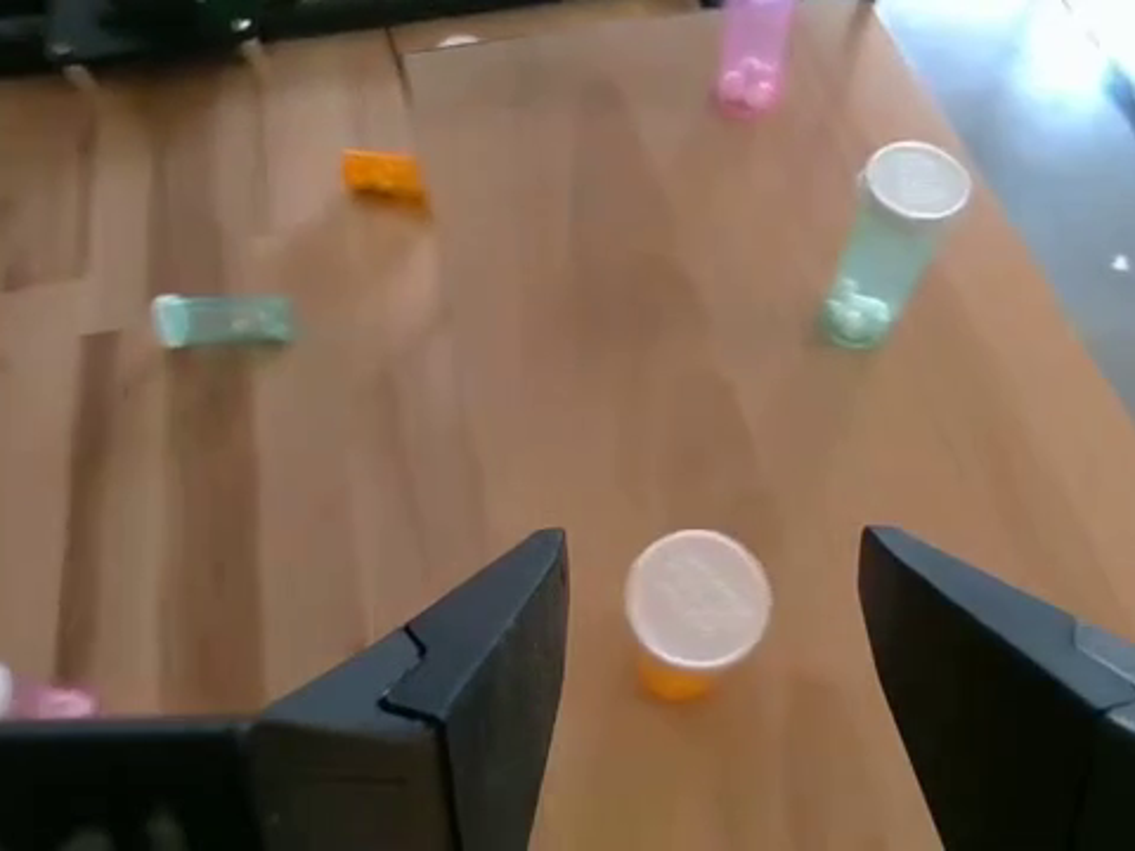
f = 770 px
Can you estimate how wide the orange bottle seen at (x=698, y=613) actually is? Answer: roughly 2.7 cm
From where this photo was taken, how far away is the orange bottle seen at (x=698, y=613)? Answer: That's 14.2 cm.
